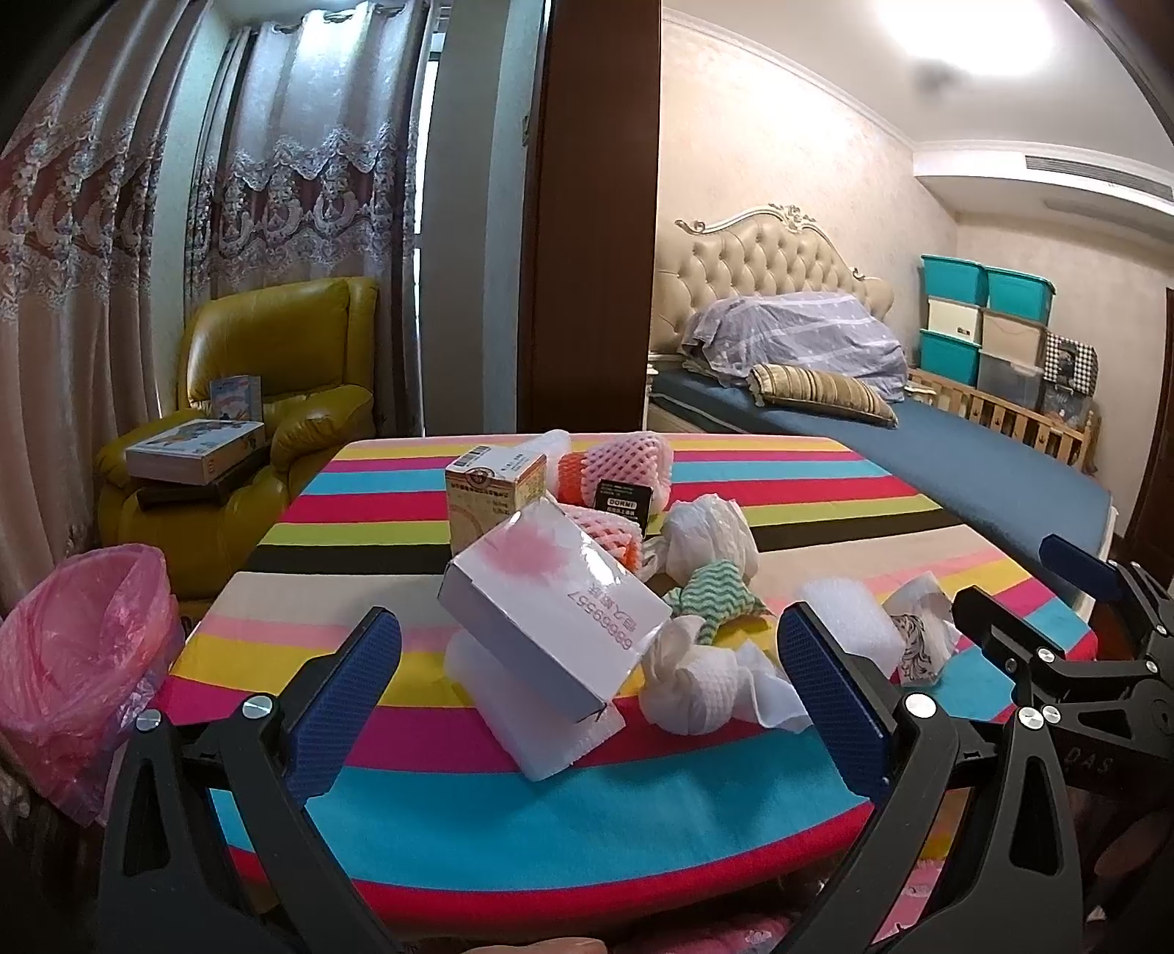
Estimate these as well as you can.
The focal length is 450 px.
Seen from the camera, the small carton at column 536, row 591 lies at a depth of 7.4 inches.
The distance between the camera and the yellow armchair comes out to 51.0 inches.
The small carton at column 536, row 591 is approximately 3.4 inches in width.
